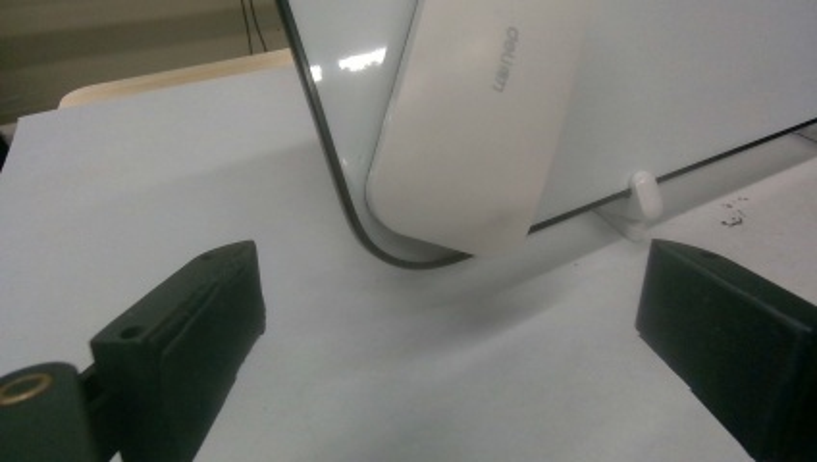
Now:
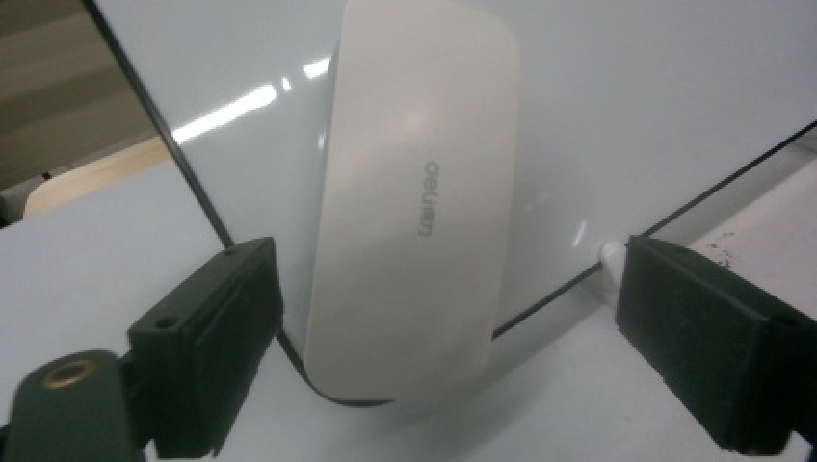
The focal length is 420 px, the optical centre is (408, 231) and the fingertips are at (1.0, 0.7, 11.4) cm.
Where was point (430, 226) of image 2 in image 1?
[504, 83]
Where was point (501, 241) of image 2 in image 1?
[556, 125]
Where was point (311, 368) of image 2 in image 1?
[377, 192]
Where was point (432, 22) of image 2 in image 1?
out of view
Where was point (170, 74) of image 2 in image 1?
out of view
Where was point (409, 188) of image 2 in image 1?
[491, 45]
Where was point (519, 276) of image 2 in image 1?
[559, 178]
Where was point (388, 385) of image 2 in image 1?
[443, 228]
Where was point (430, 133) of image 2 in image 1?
[515, 3]
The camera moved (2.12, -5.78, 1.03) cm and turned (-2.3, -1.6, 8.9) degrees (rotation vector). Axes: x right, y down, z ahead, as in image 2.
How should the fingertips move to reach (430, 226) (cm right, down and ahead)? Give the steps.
In image 1: (504, 83)
Lens distortion: small
With the camera's turn undone = (504, 83) rotated by (2.3, 1.6, -8.9) degrees = (492, 48)
Shift in y = 48 - 226 = -178 px
Pixels from centre = 48 - 231 = -183 px
Depth = (focal length * move down - pixels from centre * move ahead) / shift = (420 * (-5.78) - (-183) * 1.03) / (-178) = (-2427.6 - (-188.49)) / (-178) = -2239.11 / (-178) = 12.6 cm
Right of the camera = (x - centre x) * depth / focal length = (430 - 408) * 12.6 / 420 = 0.7 cm
Down from the camera = (y - centre y) * depth / focal length = (226 - 231) * 12.6 / 420 = -0.1 cm
From the fingertips = (right, down, depth) - fingertips = (0.7, -0.1, 12.6) - (1.0, 0.7, 11.4) = (-0.3, -0.8, 1.2) cm
Would the fingertips close on that exact spot? maybe
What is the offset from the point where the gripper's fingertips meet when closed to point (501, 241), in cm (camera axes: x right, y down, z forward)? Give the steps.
In image 1: (556, 125)
Lens distortion: small
With the camera's turn undone = (556, 125) rotated by (2.3, 1.6, -8.9) degrees = (551, 83)
Shift in y = 83 - 241 = -158 px
Pixels from centre = 83 - 231 = -148 px
Depth = (focal length * move down - pixels from centre * move ahead) / shift = (420 * (-5.78) - (-148) * 1.03) / (-158) = (-2427.6 - (-152.44)) / (-158) = -2275.16 / (-158) = 14.4 cm
Right of the camera = (x - centre x) * depth / focal length = (501 - 408) * 14.4 / 420 = 3.2 cm
Down from the camera = (y - centre y) * depth / focal length = (241 - 231) * 14.4 / 420 = 0.3 cm
From the fingertips = (right, down, depth) - fingertips = (3.2, 0.3, 14.4) - (1.0, 0.7, 11.4) = (2.2, -0.4, 3.0) cm
Would the fingertips close on that exact spot? no
